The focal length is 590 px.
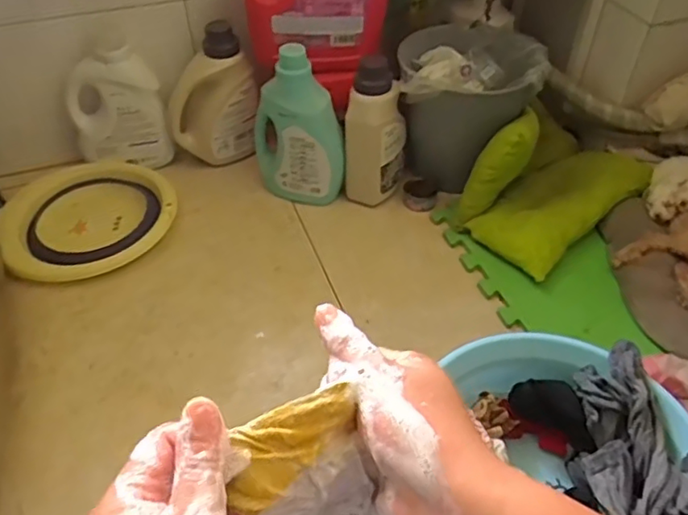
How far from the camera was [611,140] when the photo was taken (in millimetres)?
1216

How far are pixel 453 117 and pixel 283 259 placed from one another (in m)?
0.45

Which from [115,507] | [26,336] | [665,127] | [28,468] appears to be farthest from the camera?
[665,127]

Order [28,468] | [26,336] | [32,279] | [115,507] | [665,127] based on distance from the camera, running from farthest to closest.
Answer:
1. [665,127]
2. [32,279]
3. [26,336]
4. [28,468]
5. [115,507]

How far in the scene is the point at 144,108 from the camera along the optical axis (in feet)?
3.75

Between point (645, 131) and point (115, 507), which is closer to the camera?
point (115, 507)

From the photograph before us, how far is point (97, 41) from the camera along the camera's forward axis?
105.8 centimetres

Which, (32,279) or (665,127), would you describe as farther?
(665,127)

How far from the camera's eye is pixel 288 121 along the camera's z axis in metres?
1.04

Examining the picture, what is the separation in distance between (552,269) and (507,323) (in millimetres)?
122

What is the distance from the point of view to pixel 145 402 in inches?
32.99

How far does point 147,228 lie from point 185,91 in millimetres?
284

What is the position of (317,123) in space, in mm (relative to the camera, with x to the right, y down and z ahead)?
(-46, -237, 1048)

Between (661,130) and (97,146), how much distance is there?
1.10 m

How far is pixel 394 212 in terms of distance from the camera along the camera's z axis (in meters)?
1.15

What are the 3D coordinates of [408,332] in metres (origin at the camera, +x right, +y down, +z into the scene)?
(0.108, 0.125, 0.983)

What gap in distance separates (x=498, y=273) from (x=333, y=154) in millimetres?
363

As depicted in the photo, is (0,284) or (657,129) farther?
(657,129)

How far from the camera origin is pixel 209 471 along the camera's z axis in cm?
23.6

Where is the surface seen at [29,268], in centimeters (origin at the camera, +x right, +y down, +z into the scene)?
(-53.8, 1.9, 101.3)

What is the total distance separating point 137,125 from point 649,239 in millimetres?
962

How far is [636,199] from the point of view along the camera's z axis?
110.3cm

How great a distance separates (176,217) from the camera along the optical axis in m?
1.12
